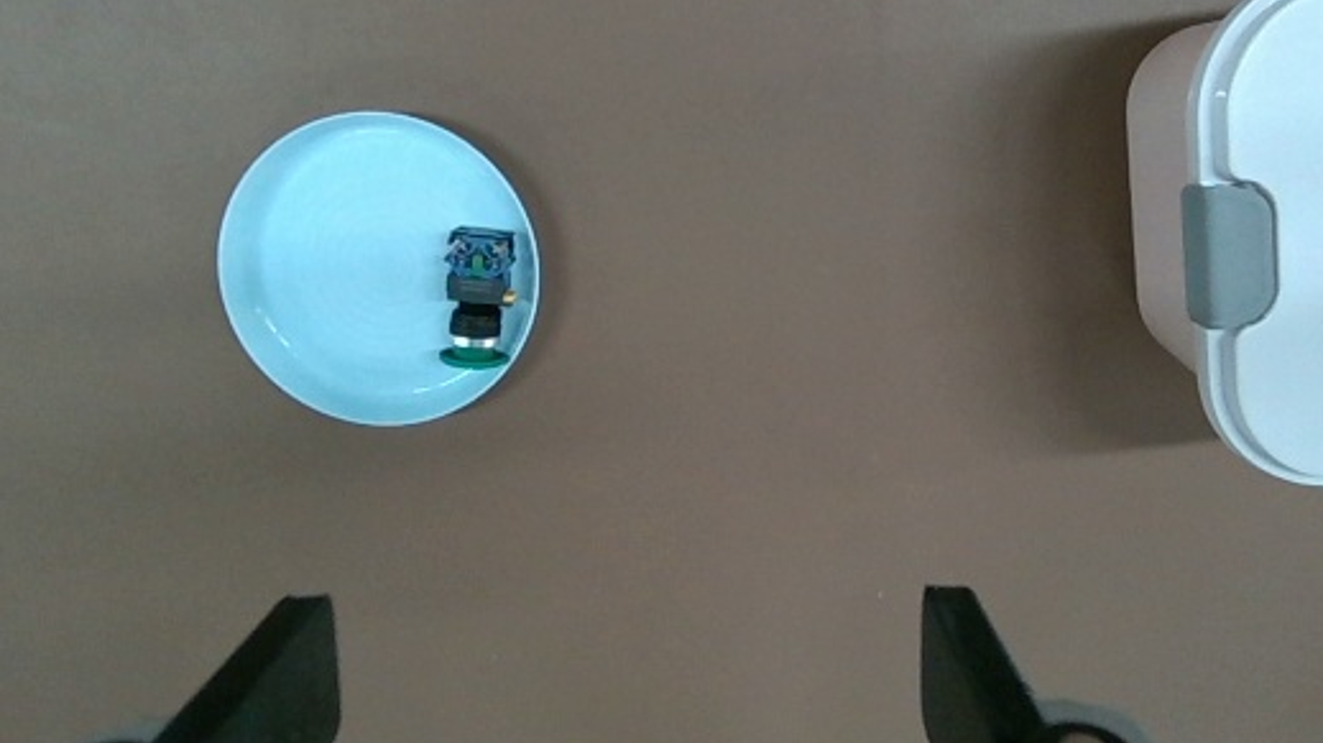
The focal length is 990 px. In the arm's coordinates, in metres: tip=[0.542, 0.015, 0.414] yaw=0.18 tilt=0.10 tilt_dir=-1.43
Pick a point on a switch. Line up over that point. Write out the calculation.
Switch: pixel (481, 300)
Spot straight below the gripper: (682, 206)
Offset right in the image ≈ -0.113 m
Offset up in the image ≈ -0.046 m
Image right, in the arm's axes = (cos(yaw), sin(yaw)) = (cos(0.18), sin(0.18)) = (0.984, 0.179)
Image up, in the arm's axes = (-sin(yaw), cos(yaw)) = (-0.179, 0.984)
Move = offset right × image right + offset up × image up = -0.113 × (0.984, 0.179) + (-0.046) × (-0.179, 0.984) = (-0.103, -0.065) m
Target = tip + move = (0.542, 0.015) + (-0.103, -0.065) = (0.439, -0.050) m
Length of the move = √((-0.103)² + (-0.065)²) = 0.122 m
Lined up before the move (within 0.02 m)? 0.122 ≥ 0.02, so no
